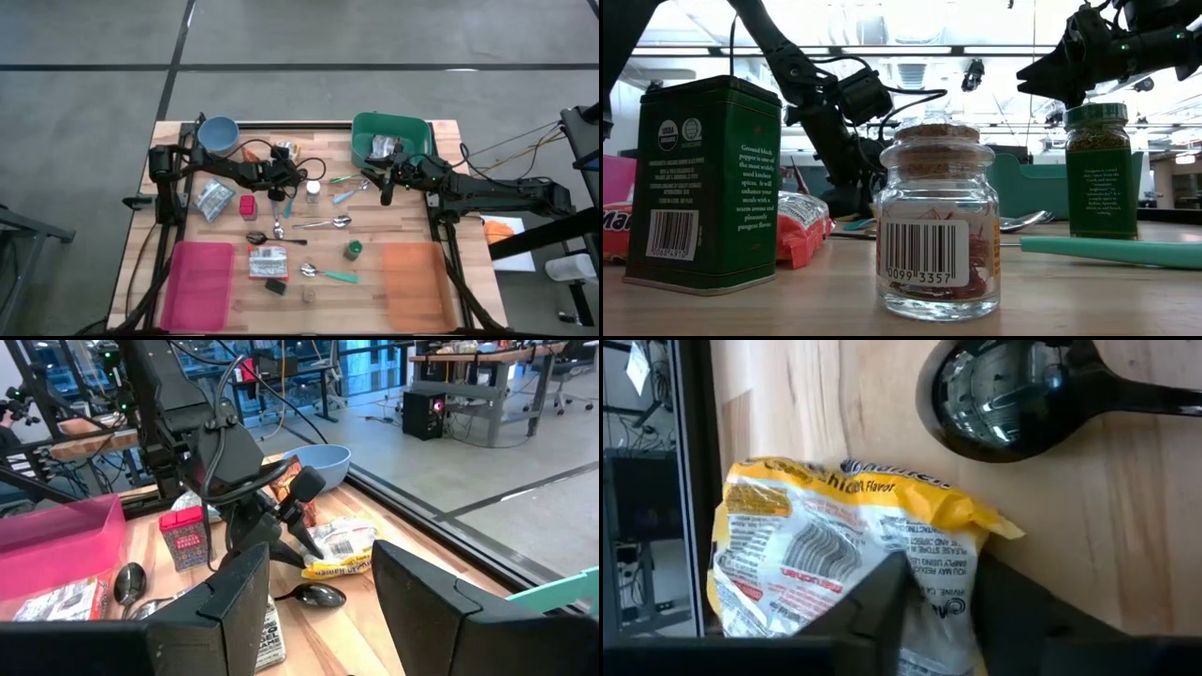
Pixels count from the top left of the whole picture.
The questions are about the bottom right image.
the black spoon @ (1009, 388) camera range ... 8.5 centimetres
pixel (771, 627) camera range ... 11.9 centimetres
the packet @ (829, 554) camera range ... 11.5 centimetres
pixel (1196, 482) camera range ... 7.7 centimetres
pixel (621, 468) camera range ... 204.7 centimetres
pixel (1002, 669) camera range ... 7.7 centimetres
